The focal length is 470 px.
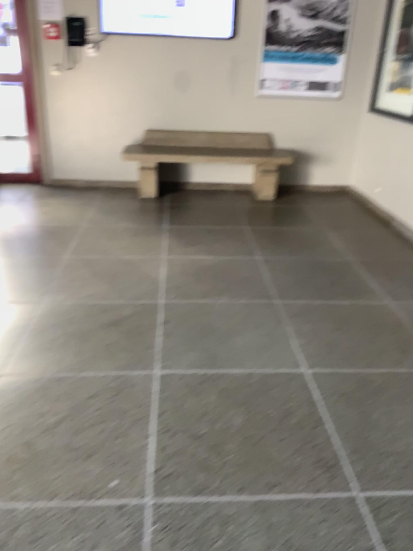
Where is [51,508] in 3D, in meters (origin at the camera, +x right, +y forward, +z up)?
(-0.49, 1.47, -0.74)

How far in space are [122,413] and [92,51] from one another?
3.88 meters

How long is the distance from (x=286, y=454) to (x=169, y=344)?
84 cm

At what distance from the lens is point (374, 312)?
2.75 meters

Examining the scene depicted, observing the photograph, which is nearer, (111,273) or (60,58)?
(111,273)

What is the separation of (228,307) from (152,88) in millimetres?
2978

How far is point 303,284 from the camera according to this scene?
120 inches

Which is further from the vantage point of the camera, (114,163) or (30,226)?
(114,163)

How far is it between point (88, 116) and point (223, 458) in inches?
160

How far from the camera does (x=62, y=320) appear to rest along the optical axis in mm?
2504

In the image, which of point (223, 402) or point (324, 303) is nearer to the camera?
point (223, 402)

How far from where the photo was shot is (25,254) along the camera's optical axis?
331cm

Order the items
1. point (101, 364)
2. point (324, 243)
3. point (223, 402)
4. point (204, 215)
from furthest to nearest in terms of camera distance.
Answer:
point (204, 215)
point (324, 243)
point (101, 364)
point (223, 402)

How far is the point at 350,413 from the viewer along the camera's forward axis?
1930 mm

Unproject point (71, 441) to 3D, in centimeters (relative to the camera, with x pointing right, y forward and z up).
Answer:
(-51, 173, -62)

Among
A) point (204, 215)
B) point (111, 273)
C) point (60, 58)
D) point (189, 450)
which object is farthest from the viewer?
point (60, 58)

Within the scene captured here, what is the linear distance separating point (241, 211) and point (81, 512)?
11.1ft

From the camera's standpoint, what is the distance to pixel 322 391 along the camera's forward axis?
205cm

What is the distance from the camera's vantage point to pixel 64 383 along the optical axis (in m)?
2.04

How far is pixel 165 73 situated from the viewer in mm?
4676

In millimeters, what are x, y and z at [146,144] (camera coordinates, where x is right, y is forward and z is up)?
(-613, 4680, 1299)

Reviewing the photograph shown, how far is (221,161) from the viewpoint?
4.56 meters

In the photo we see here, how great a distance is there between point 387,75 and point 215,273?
271cm
